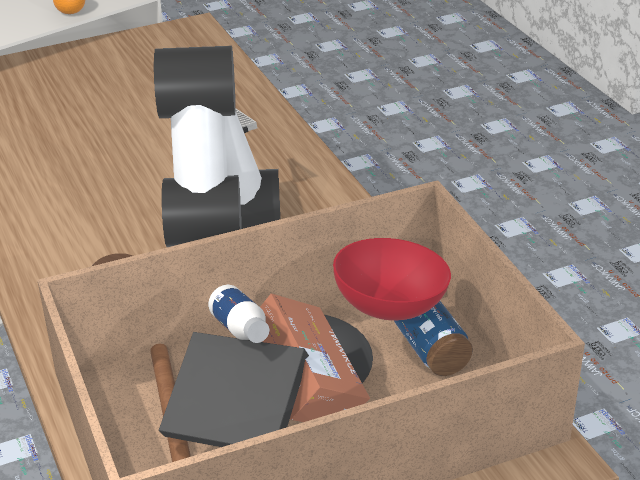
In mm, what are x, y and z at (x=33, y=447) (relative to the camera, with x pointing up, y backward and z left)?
(-421, -2428, 581)

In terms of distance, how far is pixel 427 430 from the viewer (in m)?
1.459

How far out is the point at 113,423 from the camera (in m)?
1.619

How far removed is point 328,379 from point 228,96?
428 mm

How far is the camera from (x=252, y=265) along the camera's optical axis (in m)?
1.721

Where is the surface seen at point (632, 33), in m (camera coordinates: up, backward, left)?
(0.577, -3.349, -0.874)

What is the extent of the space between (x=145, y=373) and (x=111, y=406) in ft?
0.251

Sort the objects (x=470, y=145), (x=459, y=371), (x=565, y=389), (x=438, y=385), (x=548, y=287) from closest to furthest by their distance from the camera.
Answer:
1. (x=438, y=385)
2. (x=565, y=389)
3. (x=459, y=371)
4. (x=548, y=287)
5. (x=470, y=145)

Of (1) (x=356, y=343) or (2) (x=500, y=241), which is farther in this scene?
(2) (x=500, y=241)

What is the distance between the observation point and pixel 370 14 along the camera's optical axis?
13.146 ft

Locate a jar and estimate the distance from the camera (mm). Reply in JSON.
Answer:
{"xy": [438, 340], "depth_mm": 1648}

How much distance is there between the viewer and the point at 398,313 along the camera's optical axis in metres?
1.616

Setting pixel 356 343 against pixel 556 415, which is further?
pixel 356 343

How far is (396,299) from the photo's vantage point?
170.5cm

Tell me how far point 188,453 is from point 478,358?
44.3 centimetres

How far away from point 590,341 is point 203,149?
1288mm

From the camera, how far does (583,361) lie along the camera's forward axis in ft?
8.566

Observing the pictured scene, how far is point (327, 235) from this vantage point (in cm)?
174.5

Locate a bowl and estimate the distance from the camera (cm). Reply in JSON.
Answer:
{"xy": [391, 277], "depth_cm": 173.9}
